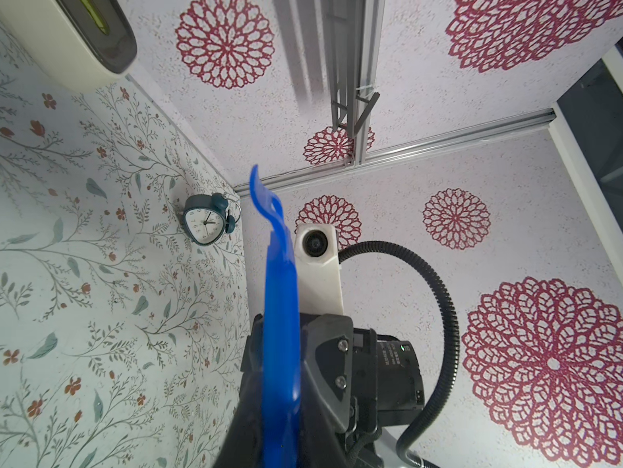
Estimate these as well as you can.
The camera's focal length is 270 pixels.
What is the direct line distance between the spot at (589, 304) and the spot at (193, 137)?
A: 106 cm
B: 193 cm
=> A: 106 cm
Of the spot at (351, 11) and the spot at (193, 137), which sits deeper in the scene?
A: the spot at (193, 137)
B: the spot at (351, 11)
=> A: the spot at (193, 137)
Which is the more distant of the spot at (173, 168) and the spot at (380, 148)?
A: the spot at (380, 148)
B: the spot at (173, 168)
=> A: the spot at (380, 148)
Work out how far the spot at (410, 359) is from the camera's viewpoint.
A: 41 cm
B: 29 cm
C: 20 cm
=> C: 20 cm
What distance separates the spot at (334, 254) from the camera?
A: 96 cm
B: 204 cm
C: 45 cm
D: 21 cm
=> D: 21 cm
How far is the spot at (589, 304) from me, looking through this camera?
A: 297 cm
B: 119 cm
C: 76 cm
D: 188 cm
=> C: 76 cm
